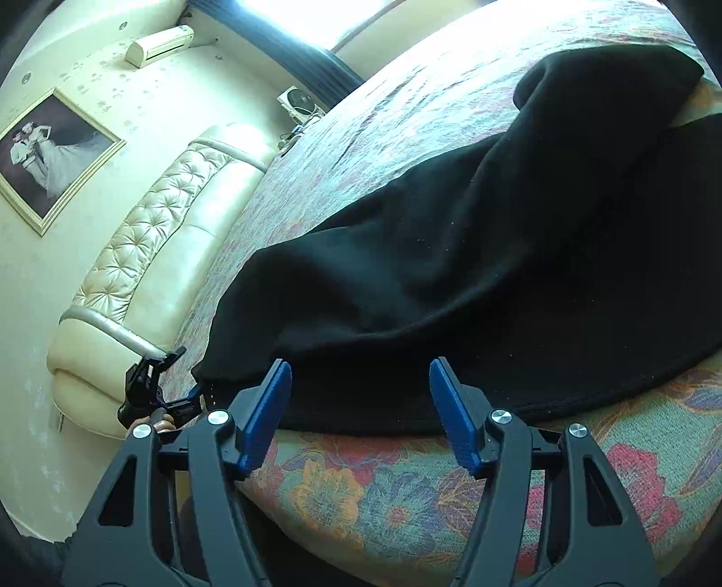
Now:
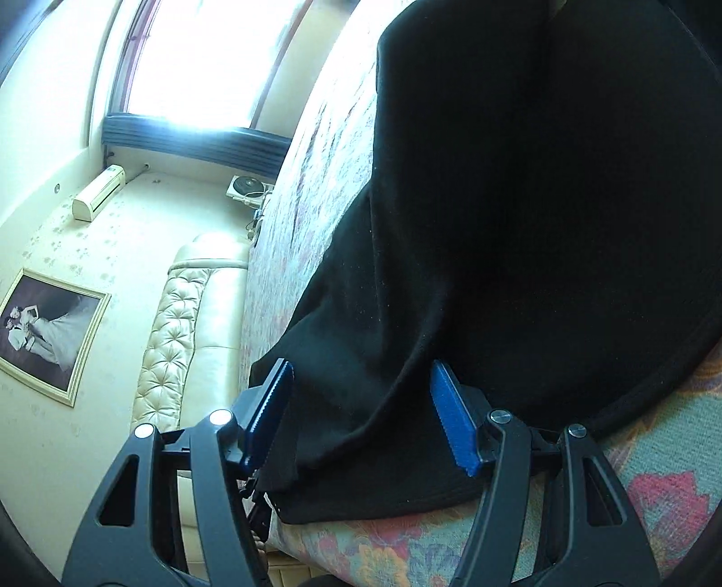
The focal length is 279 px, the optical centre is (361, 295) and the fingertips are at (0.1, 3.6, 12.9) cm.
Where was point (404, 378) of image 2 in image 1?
[454, 309]
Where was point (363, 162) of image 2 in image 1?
[456, 130]
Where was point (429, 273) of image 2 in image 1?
[517, 235]
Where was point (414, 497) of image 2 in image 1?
[406, 420]
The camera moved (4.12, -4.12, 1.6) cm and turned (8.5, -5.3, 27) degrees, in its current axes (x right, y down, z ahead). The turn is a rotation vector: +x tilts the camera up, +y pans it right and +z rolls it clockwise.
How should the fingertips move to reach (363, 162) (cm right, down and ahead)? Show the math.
Match in image 1: (456, 130)
Lens distortion: significant, but it mostly cancels in the depth
With the camera's turn undone = (456, 130) rotated by (-8.5, 5.3, -27) degrees = (403, 149)
Shift in x = 403 - 363 = 40 px
Pixels from centre = 403 - 361 = 42 px
Depth = (focal length * move right - pixels from centre * move ahead) / shift = (279 * 4.12 - 42 * 1.6) / 40 = (1149.48 - 67.2) / 40 = 1082.28 / 40 = 27.1 cm
Right of the camera ~ 0.2 cm
Down from the camera ~ -14.1 cm
Offset = (right, down, depth) - fingertips = (0.2, -14.1, 27.1) - (0.1, 3.6, 12.9) = (0.1, -17.7, 14.2) cm
Would closing now pinch that exact spot? no
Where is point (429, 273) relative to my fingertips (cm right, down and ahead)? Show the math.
Match in image 1: (517, 235)
Lens distortion: too large to triangulate
Estimated depth ~ 12.6 cm
Right of the camera = (x - centre x) * depth / focal length = (429 - 361) * 12.6 / 279 = 3.1 cm
Down from the camera = (y - centre y) * depth / focal length = (273 - 295) * 12.6 / 279 = -1.0 cm
Offset = (right, down, depth) - fingertips = (3.1, -1.0, 12.6) - (0.1, 3.6, 12.9) = (3.0, -4.6, -0.3) cm
Would closing now pinch that exact spot? no
